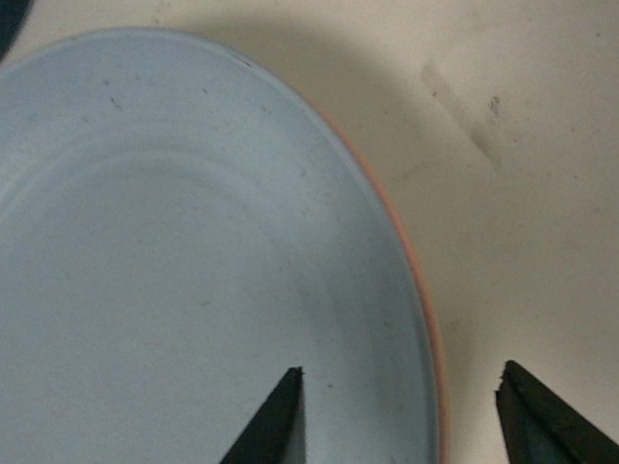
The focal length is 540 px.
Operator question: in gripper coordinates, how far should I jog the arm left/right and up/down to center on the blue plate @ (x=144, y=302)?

left: 74 millimetres, then down: 39 millimetres

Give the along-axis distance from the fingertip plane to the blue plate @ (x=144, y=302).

~79 millimetres

